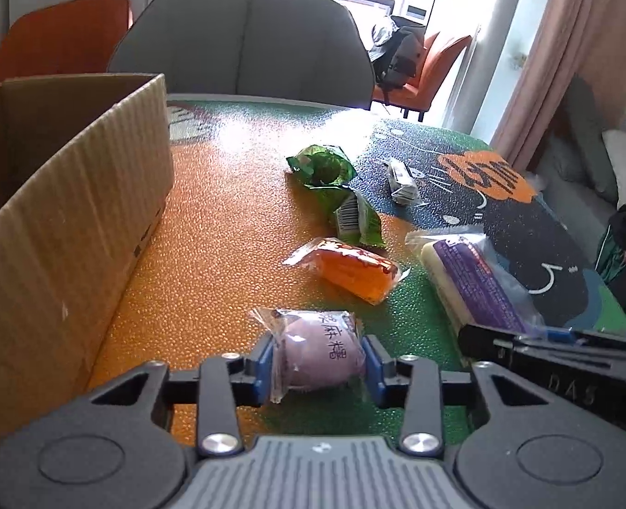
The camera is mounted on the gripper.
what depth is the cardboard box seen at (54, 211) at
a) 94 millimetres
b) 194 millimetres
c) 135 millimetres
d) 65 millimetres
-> a
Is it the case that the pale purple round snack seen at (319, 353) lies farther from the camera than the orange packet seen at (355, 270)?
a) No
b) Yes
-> a
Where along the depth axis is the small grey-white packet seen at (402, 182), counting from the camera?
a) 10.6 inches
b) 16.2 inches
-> a
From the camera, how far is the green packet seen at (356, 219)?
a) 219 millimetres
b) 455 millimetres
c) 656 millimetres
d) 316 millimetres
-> a
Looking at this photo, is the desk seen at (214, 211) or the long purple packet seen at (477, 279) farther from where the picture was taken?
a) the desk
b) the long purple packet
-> a
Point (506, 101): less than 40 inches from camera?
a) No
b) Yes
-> a
